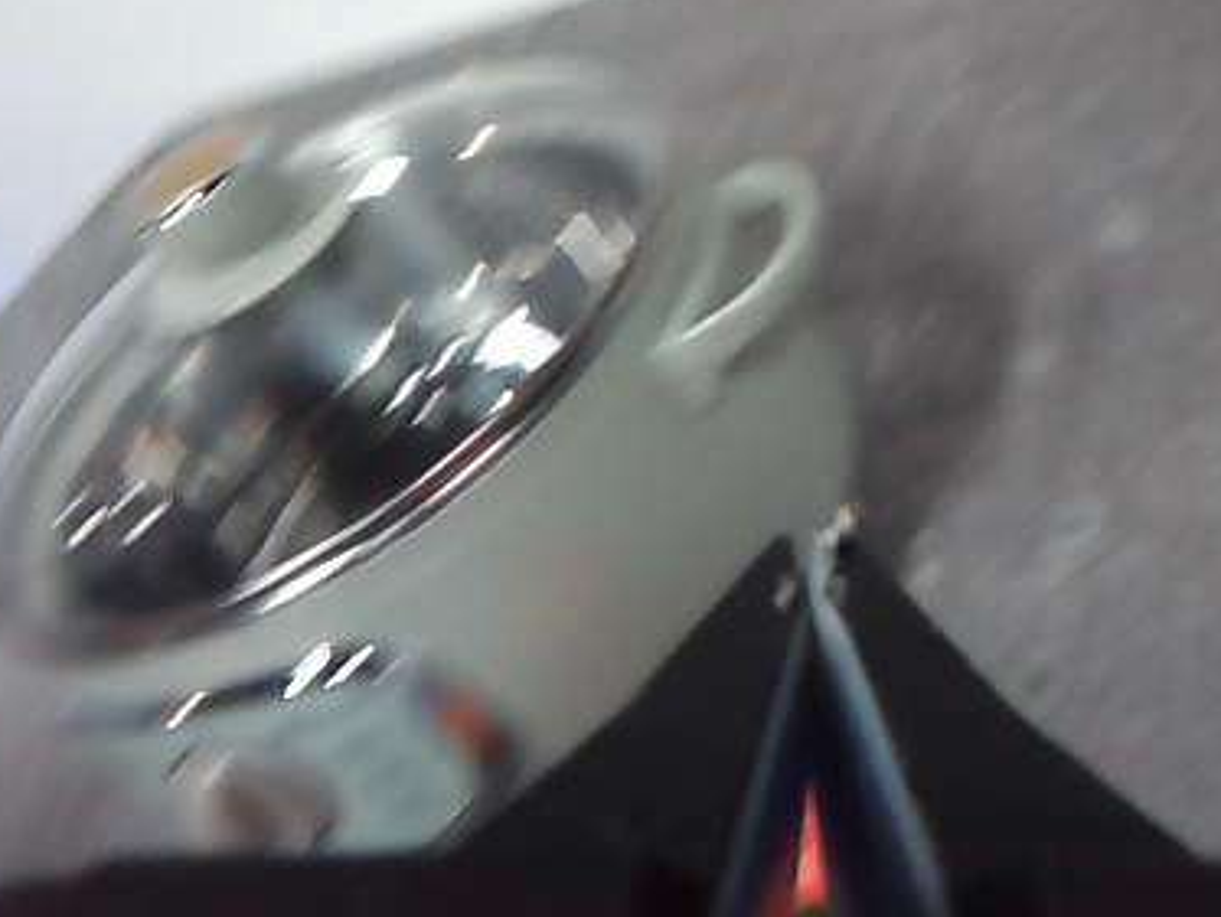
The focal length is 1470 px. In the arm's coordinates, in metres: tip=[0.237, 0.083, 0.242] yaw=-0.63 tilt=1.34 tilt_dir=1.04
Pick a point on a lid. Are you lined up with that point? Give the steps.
Lid: at (246, 458)
Spot straight below the gripper: below the image
Gap right in the image ≈ -0.277 m
Gap up in the image ≈ 0.292 m
Image right, in the arm's axes = (cos(yaw), sin(yaw)) = (cos(-0.63), sin(-0.63)) = (0.808, -0.589)
Image up, in the arm's axes = (-sin(yaw), cos(yaw)) = (0.589, 0.808)
Move = gap right · image right + gap up · image up = -0.277 · (0.808, -0.589) + 0.292 · (0.589, 0.808) = (-0.052, 0.399) m
Goal = tip + move = (0.237, 0.083) + (-0.052, 0.399) = (0.185, 0.482) m
Distance to move = √((-0.052)² + 0.399²) = 0.402 m
Lined up (within 0.02 m)? 0.402 ≥ 0.02, so no
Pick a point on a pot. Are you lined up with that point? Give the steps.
Pot: at (442, 399)
Spot straight below the gripper: below the image
Gap right in the image ≈ -0.220 m
Gap up in the image ≈ 0.324 m
Image right, in the arm's axes = (cos(yaw), sin(yaw)) = (cos(-0.63), sin(-0.63)) = (0.808, -0.589)
Image up, in the arm's axes = (-sin(yaw), cos(yaw)) = (0.589, 0.808)
Move = gap right · image right + gap up · image up = -0.220 · (0.808, -0.589) + 0.324 · (0.589, 0.808) = (0.013, 0.391) m
Goal = tip + move = (0.237, 0.083) + (0.013, 0.391) = (0.250, 0.474) m
Distance to move = √(0.013² + 0.391²) = 0.391 m
Lined up (within 0.02 m)? 0.391 ≥ 0.02, so no
